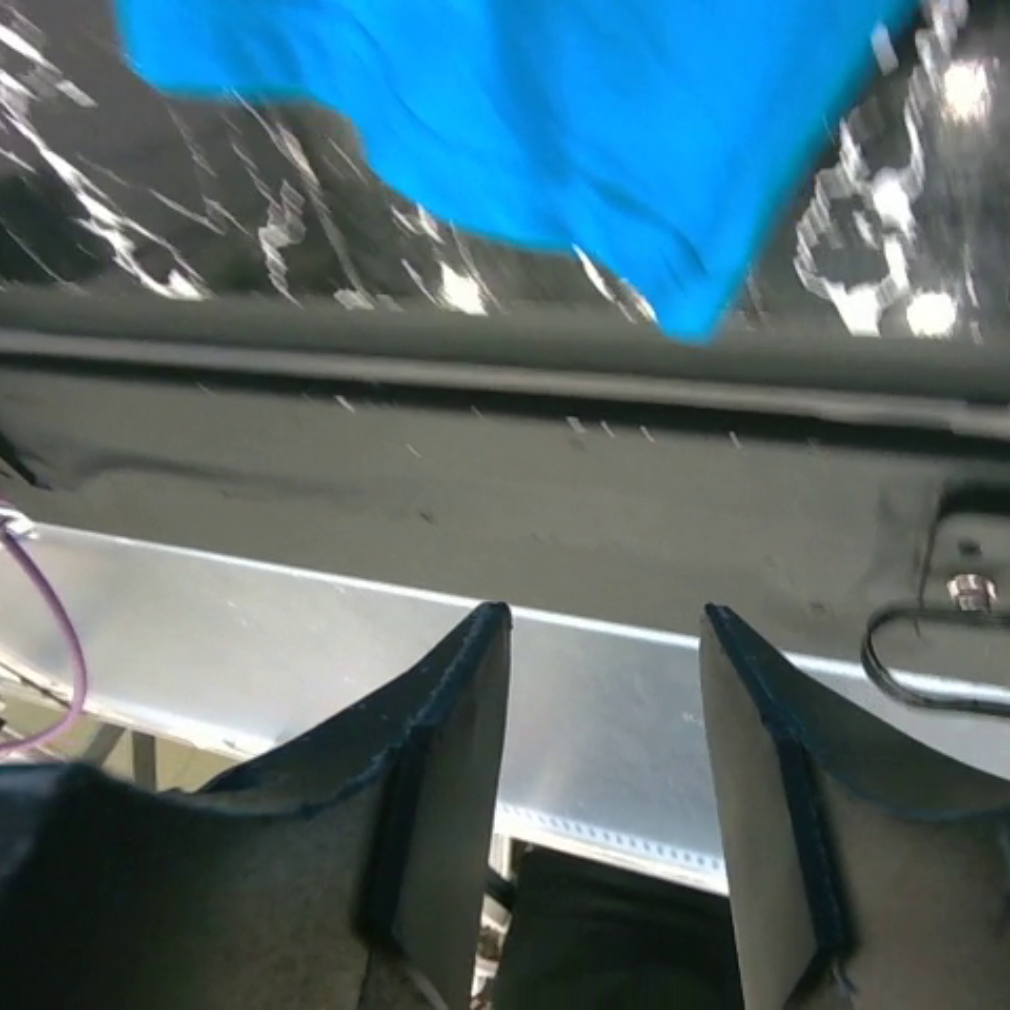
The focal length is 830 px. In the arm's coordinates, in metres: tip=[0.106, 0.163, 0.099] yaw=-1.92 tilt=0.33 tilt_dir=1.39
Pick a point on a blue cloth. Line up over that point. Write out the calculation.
Blue cloth: at (642, 135)
Where the gripper would land: (725, 305)
Gap right in the picture ~ -0.019 m
Gap up in the picture ~ 0.046 m
Picture right, in the arm's axes = (cos(yaw), sin(yaw)) = (cos(-1.92), sin(-1.92)) = (-0.342, -0.940)
Picture up, in the arm's axes = (-sin(yaw), cos(yaw)) = (0.940, -0.342)
Move = gap right * picture right + gap up * picture up = -0.019 * (-0.342, -0.940) + 0.046 * (0.940, -0.342) = (0.050, 0.002) m
New position = tip + move = (0.106, 0.163) + (0.050, 0.002) = (0.156, 0.165) m
Length of the move = sqrt(0.050**2 + 0.002**2) = 0.050 m
Already lined up (within 0.02 m)? 0.050 >= 0.02, so no
